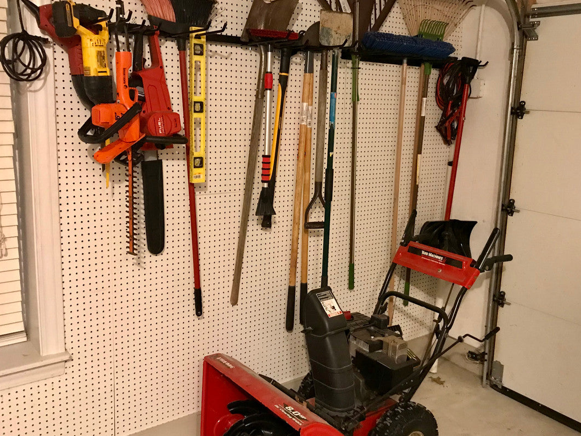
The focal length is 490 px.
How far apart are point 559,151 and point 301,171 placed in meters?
1.29

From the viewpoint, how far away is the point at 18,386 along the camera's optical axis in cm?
178

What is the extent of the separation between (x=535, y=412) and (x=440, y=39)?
206 centimetres

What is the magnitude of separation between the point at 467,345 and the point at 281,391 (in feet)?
4.96

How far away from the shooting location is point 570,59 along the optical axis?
2300mm

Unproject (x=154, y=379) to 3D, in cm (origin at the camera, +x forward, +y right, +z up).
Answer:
(209, -56, -67)

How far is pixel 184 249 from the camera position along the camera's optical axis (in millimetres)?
2050

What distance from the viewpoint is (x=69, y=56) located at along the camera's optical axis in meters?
1.64

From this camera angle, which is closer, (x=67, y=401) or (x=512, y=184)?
(x=67, y=401)

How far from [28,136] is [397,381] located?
1.67m

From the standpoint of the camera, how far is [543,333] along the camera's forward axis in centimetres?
254

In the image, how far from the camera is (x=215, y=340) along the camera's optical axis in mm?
2215

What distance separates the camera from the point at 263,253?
2.27 meters

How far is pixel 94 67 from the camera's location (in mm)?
1589

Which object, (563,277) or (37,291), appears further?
(563,277)

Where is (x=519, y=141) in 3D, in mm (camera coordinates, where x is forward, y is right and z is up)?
(2547, 1207, 403)

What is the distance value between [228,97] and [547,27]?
1.63 m

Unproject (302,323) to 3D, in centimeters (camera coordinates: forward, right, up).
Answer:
(229, 6, -48)

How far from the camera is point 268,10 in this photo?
1986mm

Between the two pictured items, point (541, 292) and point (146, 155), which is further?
point (541, 292)

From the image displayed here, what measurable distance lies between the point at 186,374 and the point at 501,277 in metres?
1.73

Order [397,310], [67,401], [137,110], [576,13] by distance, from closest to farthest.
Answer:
[137,110] → [67,401] → [576,13] → [397,310]

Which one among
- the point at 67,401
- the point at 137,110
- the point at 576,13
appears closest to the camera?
the point at 137,110
